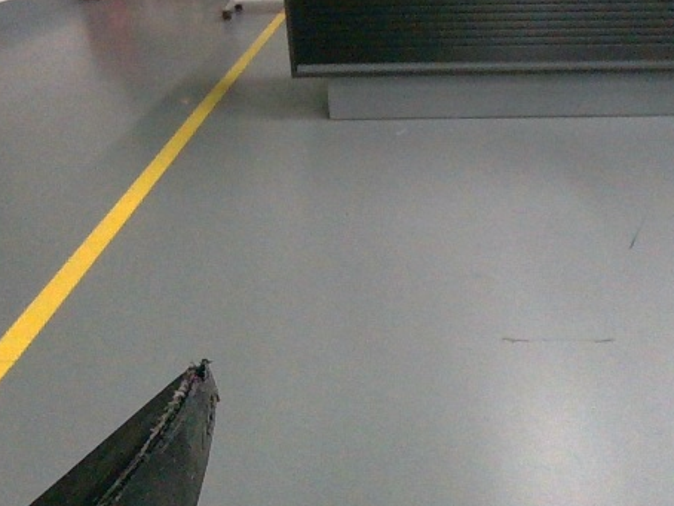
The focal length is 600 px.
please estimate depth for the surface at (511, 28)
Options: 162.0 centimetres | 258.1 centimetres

162.0 centimetres

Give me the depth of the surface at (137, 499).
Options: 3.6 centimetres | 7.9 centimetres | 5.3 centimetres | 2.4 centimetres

7.9 centimetres

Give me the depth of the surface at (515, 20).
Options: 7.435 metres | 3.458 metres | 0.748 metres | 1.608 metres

1.608 metres

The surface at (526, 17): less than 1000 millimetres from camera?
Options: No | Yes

No

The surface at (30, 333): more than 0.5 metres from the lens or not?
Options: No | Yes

Yes

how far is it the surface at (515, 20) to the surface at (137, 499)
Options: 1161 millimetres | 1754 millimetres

1754 millimetres

